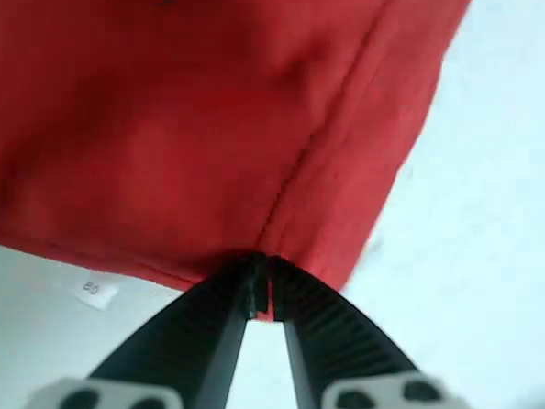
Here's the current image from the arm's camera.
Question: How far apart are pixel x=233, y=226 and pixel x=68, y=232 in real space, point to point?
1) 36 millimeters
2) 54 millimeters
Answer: 2

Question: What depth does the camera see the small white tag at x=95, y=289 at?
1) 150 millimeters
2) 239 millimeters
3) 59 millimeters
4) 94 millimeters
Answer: 1

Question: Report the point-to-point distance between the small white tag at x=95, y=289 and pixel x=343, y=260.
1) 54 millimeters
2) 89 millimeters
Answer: 2

